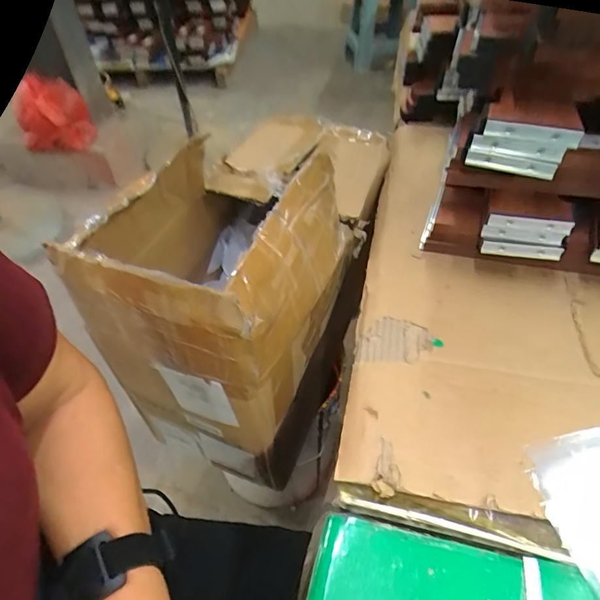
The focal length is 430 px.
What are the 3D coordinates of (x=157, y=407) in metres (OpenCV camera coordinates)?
(-0.171, 0.129, 0.522)

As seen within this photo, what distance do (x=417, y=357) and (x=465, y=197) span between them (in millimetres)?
195

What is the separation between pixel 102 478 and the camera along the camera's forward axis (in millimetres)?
295

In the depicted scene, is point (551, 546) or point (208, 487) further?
point (208, 487)

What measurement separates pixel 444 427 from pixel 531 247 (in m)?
0.22

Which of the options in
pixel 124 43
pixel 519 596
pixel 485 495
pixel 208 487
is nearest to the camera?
pixel 519 596

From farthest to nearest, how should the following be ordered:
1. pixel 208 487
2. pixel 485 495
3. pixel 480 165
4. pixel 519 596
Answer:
pixel 208 487
pixel 480 165
pixel 485 495
pixel 519 596

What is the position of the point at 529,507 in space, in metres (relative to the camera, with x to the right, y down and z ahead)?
(0.179, 0.162, 0.339)

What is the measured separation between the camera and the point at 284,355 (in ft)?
1.45

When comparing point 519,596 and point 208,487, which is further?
point 208,487

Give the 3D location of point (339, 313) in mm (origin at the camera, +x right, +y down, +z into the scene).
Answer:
(58, 20, 640)

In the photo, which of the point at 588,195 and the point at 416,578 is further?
the point at 588,195

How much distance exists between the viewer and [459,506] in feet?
1.16

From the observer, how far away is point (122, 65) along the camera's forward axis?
2234 millimetres

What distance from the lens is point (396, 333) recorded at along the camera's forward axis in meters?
0.46

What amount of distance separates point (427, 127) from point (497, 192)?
0.33m

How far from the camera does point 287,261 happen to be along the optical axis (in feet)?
1.36

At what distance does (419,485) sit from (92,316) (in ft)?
1.10

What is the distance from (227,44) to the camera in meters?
2.32

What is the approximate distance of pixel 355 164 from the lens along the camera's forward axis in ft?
2.34

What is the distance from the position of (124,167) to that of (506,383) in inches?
61.02

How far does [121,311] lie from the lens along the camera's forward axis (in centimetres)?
38.3

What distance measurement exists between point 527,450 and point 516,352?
0.10 m
